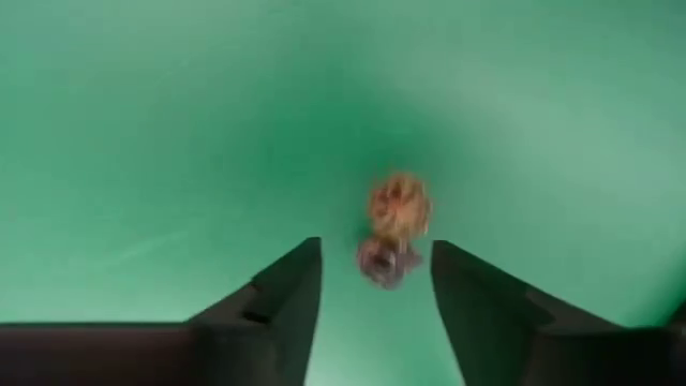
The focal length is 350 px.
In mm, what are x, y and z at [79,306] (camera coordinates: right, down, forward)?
(-122, 50, 157)

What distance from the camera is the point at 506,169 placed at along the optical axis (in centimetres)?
13.5

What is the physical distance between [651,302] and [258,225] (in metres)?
0.18

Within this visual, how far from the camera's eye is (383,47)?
120 mm

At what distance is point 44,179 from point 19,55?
46 mm

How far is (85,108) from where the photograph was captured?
0.13 metres

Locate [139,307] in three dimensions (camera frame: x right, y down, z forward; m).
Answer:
(-0.095, 0.051, 0.158)

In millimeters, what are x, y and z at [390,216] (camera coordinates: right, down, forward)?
(17, 8, 132)

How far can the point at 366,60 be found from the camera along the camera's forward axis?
0.399ft

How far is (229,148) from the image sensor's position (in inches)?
5.22

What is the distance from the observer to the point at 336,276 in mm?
152

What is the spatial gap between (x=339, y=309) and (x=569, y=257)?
0.10 m

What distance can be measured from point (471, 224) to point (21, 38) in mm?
178

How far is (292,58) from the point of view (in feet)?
0.40

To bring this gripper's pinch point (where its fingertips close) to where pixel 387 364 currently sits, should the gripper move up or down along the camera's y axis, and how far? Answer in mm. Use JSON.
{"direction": "down", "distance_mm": 64}

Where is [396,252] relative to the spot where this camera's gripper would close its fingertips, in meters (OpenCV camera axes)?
(0.008, 0.003, 0.025)

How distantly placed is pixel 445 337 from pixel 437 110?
80 mm

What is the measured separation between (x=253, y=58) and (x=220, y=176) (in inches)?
1.83

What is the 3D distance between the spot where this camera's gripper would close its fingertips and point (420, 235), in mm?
37

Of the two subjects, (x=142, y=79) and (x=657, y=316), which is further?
(x=657, y=316)

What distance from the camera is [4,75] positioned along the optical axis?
12.3 cm

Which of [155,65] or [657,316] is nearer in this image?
[155,65]

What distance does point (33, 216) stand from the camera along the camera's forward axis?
142 mm

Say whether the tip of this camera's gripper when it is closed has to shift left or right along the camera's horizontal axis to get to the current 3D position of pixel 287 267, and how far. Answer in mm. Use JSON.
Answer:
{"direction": "left", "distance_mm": 25}
